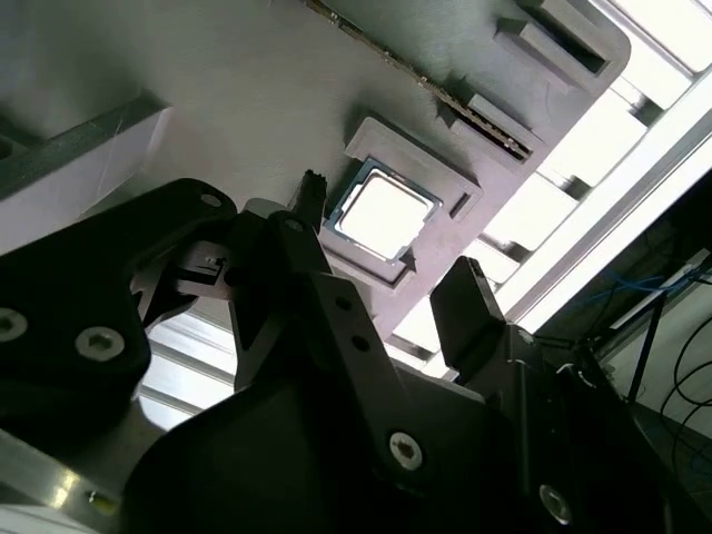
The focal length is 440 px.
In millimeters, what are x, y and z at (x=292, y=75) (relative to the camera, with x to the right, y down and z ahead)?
(-24, -73, 170)

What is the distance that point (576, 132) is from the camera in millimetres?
186

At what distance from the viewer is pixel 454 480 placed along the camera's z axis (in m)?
0.071

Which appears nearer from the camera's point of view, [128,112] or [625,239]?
[128,112]

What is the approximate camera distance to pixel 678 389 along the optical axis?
1.272m

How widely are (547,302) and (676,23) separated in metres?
0.132

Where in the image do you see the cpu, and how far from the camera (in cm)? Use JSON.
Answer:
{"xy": [384, 213], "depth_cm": 18.6}

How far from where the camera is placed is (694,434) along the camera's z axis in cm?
138.7

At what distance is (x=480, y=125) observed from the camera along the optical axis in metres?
0.154

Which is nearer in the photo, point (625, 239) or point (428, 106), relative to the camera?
point (428, 106)

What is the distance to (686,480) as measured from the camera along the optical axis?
1554 millimetres

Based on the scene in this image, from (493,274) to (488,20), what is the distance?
0.118 meters

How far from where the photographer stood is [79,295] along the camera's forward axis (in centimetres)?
7.0

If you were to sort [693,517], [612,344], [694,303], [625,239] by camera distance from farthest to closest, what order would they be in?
[612,344], [694,303], [625,239], [693,517]

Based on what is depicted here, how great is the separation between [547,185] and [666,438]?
161.8 centimetres

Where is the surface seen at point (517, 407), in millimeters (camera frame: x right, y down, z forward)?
(33, 29, 88)

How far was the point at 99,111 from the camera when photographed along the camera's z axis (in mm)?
180

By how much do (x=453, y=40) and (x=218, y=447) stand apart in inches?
6.25
